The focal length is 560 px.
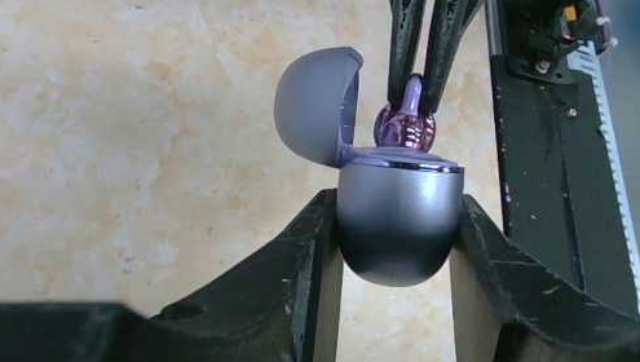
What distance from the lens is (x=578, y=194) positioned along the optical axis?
46.5 cm

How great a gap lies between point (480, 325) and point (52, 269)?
323 millimetres

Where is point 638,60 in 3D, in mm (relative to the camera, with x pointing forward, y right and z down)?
(569, 351, -133)

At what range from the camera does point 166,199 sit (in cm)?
37.7

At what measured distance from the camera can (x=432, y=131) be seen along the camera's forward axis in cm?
14.8

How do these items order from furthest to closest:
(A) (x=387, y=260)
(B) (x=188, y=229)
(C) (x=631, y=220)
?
(C) (x=631, y=220) → (B) (x=188, y=229) → (A) (x=387, y=260)

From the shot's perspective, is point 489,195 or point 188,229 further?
point 489,195

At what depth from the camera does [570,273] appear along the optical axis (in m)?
0.43

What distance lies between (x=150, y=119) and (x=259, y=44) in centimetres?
10.6

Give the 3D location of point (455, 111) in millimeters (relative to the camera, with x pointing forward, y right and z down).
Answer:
(473, 118, -60)

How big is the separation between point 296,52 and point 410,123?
1.069 ft

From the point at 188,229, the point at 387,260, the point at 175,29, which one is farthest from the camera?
the point at 175,29

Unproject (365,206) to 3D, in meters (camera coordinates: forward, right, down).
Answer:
(0.113, 0.009, 0.005)

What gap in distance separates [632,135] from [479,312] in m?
0.53

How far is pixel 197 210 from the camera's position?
0.38 metres

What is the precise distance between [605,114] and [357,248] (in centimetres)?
49.1

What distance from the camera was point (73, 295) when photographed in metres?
0.34

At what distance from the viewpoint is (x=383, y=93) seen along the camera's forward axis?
459mm

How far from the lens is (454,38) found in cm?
14.0

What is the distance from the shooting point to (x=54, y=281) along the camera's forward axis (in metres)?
0.34

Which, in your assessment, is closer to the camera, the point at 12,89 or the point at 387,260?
the point at 387,260

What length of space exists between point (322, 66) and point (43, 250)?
0.28m

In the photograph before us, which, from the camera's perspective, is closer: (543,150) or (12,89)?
(12,89)
